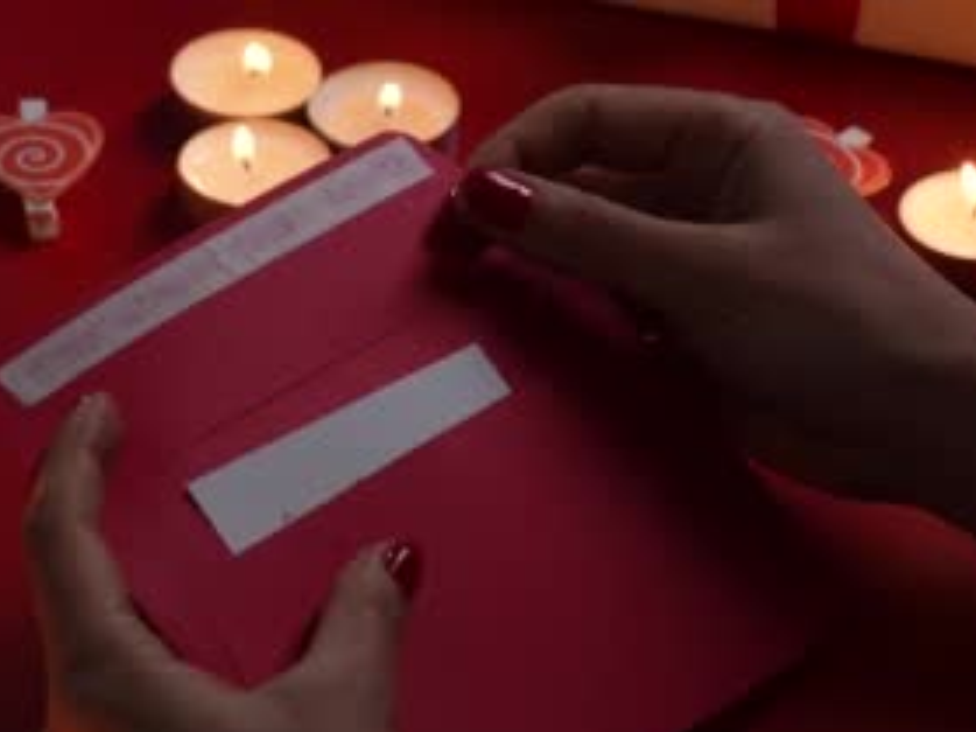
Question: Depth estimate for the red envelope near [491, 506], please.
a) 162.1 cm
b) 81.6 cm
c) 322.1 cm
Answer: b

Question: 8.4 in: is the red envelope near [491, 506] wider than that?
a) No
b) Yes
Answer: a

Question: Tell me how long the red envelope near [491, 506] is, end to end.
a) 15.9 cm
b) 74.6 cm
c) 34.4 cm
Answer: a

